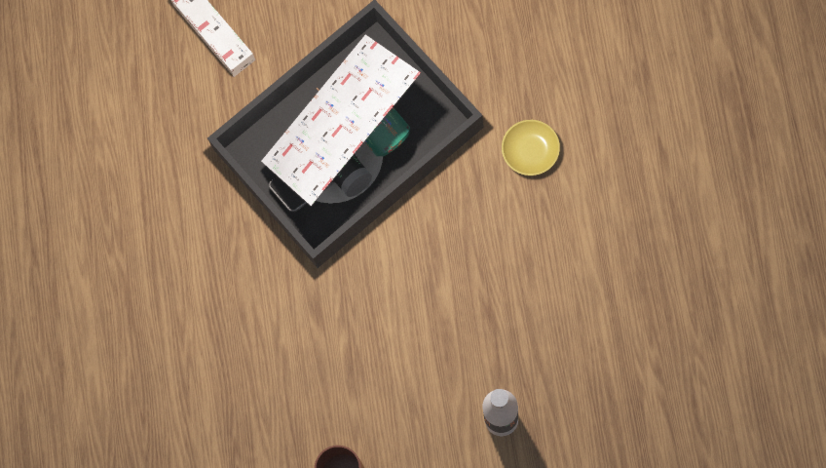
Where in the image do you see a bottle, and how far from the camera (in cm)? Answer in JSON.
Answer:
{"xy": [501, 412], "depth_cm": 314.5}

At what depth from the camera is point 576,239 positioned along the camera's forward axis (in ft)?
11.129

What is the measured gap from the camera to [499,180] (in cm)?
342.8

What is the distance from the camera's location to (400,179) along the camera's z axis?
3.362 metres

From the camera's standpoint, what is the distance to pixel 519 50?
11.443 ft

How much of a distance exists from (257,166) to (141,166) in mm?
216

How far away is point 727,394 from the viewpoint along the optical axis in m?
3.306

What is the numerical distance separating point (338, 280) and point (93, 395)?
48.4cm

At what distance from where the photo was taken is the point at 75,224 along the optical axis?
3457mm

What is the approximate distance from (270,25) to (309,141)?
303 mm

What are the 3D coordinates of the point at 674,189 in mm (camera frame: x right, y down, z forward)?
(473, -80, 3404)

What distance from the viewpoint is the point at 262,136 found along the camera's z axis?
136.75 inches

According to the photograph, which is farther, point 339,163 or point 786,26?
point 786,26

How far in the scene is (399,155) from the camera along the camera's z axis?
11.313ft

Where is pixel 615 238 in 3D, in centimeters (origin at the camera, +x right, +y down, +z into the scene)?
(36.4, 0.8, 338.8)

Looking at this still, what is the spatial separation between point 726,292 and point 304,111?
824mm

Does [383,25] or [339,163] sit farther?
[383,25]
